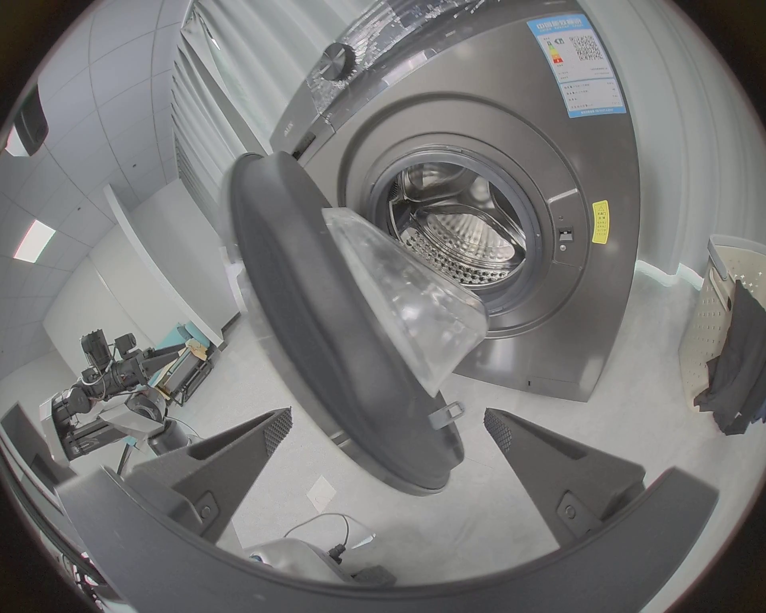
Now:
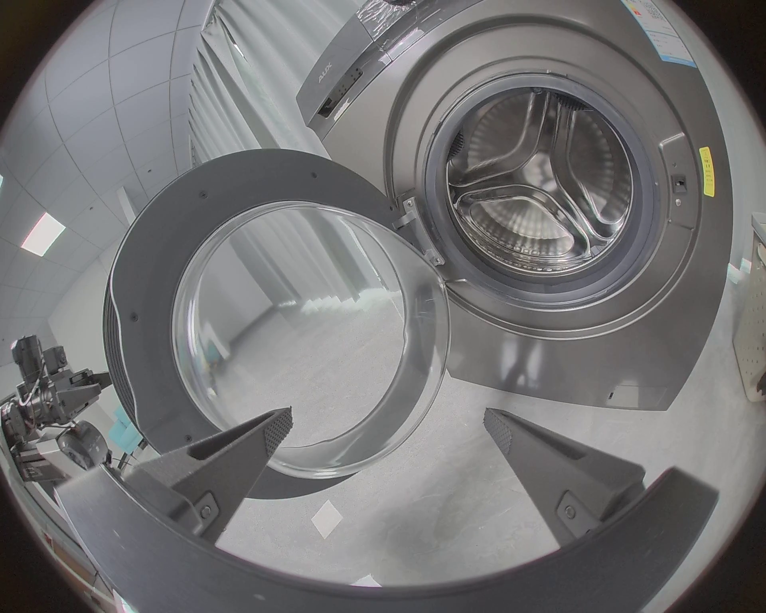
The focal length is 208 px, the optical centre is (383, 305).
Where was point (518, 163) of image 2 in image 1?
[462, 186]
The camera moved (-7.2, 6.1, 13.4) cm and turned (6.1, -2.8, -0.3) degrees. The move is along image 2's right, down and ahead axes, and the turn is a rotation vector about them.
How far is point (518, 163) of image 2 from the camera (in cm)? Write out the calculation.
Match in image 1: (462, 186)
Lens distortion: too large to triangulate
Depth ≈ 37.5 cm
